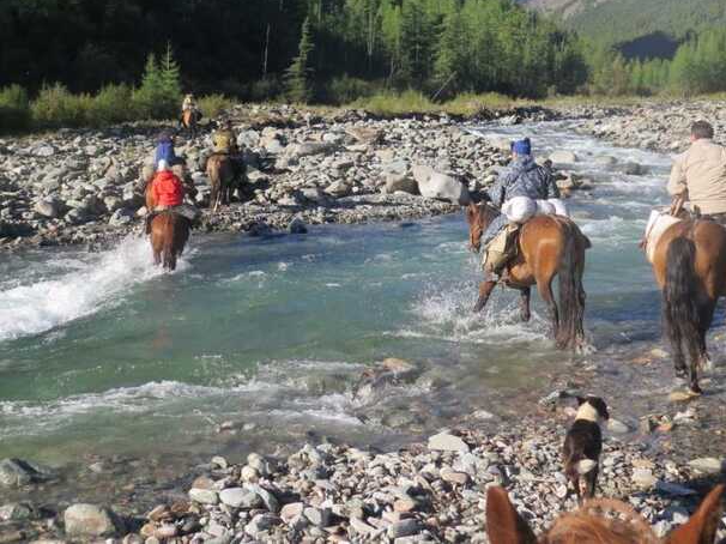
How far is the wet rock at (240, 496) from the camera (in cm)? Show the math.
Edges: (219, 497), (260, 497)
Physical size ≈ 26.8 cm
Apparent size = 260 − 219 = 41 px
Focal length ≈ 800 px
Depth = focal length × physical size / apparent size = 800 × 26.8 / 41 = 522.9 cm
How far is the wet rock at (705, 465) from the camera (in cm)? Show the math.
Edges: (688, 465), (722, 465)
Physical size ≈ 25.0 cm
Apparent size = 722 − 688 = 34 px
Depth = focal length × physical size / apparent size = 800 × 25.0 / 34 = 588.2 cm
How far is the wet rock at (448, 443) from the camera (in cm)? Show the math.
Edges: (427, 443), (469, 448)
Physical size ≈ 33.1 cm
Apparent size = √((469 − 427)² + (448 − 443)²) = 42 px
Depth = focal length × physical size / apparent size = 800 × 33.1 / 42 = 630.5 cm
